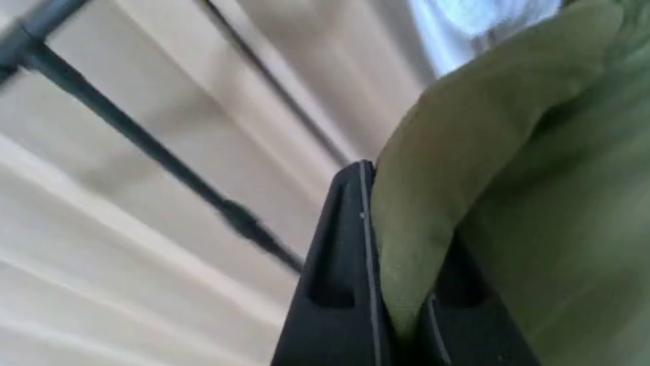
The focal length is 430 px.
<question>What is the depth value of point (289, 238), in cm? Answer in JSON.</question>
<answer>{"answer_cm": 100.8}</answer>
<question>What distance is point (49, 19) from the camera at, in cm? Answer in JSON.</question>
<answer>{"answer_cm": 37.8}</answer>
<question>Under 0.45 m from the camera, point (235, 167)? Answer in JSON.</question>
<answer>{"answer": false}</answer>
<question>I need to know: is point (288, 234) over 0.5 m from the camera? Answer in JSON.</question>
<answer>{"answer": true}</answer>
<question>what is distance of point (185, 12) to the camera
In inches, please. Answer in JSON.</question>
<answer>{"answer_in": 25.0}</answer>
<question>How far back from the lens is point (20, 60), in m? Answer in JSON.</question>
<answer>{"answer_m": 0.389}</answer>
